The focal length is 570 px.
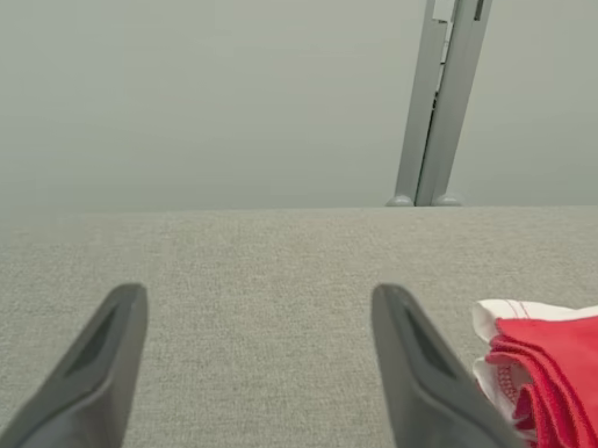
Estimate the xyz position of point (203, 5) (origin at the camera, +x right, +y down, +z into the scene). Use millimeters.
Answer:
(-105, -241, 639)

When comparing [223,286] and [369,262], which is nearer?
[223,286]

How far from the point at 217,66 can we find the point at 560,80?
42.0cm

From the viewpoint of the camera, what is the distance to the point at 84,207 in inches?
28.52

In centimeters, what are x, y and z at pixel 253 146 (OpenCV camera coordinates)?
(-5.7, -9.7, 72.8)

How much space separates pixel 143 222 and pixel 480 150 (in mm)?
512

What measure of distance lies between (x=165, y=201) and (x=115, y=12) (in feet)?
0.772

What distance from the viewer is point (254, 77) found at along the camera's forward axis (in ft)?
2.255

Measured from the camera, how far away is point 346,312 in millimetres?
327

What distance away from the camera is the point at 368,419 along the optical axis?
0.256m

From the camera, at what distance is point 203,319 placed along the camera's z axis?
1.022 feet

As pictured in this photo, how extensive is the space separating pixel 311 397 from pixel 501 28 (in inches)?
23.04

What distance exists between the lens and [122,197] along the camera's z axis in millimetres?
729

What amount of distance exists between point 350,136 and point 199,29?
22.7 centimetres

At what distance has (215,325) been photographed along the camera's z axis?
30.7 cm

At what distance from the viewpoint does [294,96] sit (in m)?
0.706

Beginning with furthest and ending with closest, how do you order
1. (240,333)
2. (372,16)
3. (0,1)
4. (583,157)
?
(583,157)
(372,16)
(0,1)
(240,333)

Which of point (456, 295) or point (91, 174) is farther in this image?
point (91, 174)

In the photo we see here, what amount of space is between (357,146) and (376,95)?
6.7cm

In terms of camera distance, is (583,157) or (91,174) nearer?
(91,174)

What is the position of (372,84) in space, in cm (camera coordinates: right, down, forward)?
(8.7, -16.8, 71.7)

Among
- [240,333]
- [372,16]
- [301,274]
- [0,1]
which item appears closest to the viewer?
[240,333]

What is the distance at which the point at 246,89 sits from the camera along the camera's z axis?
69.2 cm
